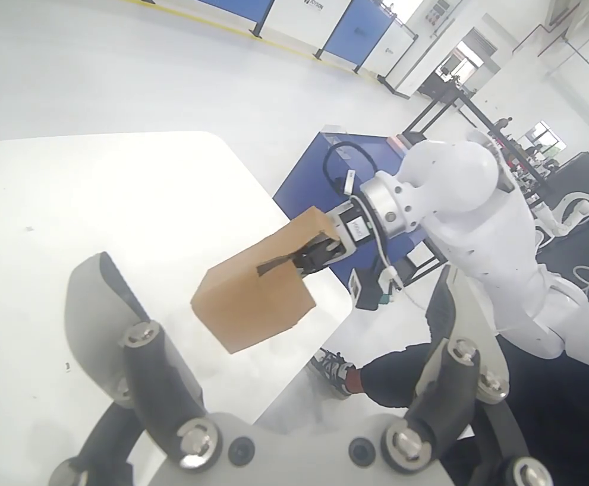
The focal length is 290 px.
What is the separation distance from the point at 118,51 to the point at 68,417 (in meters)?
2.48

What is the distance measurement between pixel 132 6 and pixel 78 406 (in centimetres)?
331.9

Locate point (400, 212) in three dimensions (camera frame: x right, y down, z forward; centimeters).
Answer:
(12.1, -3.5, 32.1)

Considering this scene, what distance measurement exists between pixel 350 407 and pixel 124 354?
142.6 cm

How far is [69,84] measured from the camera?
1565mm

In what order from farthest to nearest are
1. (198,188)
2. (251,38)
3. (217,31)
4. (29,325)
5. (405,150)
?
(251,38) → (217,31) → (405,150) → (198,188) → (29,325)

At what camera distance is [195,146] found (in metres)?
0.70

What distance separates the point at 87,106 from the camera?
1.54 meters

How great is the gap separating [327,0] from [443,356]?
4.98 m

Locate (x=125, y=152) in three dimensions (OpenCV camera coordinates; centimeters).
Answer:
(-33.7, -18.0, 57.5)

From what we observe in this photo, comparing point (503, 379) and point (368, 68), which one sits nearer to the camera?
point (503, 379)

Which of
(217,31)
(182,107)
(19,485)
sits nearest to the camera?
(19,485)

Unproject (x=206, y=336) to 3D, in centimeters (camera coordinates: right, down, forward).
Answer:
(-13.9, 14.7, 44.4)

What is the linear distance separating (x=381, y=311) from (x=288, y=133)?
1.76 m

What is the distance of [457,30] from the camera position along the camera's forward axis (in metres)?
4.69

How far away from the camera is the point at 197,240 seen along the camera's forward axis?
0.55 metres

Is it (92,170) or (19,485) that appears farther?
(92,170)

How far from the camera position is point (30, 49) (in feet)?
5.09

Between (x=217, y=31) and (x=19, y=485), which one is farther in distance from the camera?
(x=217, y=31)

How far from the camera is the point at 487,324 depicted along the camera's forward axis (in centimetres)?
9.4

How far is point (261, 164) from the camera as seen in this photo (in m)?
2.09

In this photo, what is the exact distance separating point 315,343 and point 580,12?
753.9 centimetres

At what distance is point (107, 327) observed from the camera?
7.6cm
